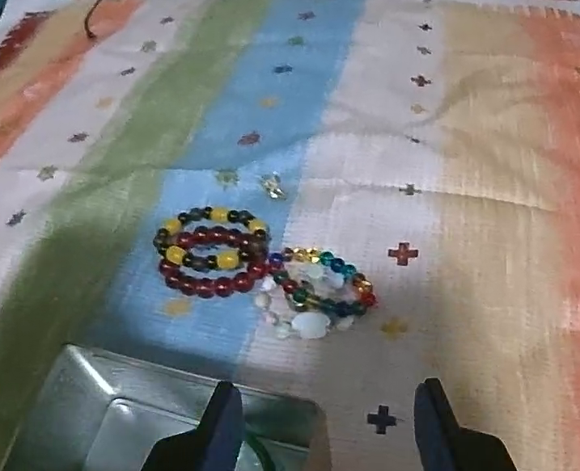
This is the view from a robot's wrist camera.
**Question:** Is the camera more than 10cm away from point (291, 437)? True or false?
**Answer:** true

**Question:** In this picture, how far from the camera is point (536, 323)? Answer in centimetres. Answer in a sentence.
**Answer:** Point (536, 323) lies at roughly 27.8cm from the camera.

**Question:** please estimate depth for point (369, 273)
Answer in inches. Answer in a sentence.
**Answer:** The camera is separated from point (369, 273) by 12.6in.

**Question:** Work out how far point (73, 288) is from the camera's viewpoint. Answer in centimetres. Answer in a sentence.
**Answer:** Relative to the camera, point (73, 288) sits at a depth of 34.3cm.

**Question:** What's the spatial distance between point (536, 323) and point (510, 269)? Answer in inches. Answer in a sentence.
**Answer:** The 3D distance between point (536, 323) and point (510, 269) comes to 1.7in.

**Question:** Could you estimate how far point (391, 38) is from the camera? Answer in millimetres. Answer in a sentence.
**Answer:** Along the camera's viewing axis, point (391, 38) is 526mm out.

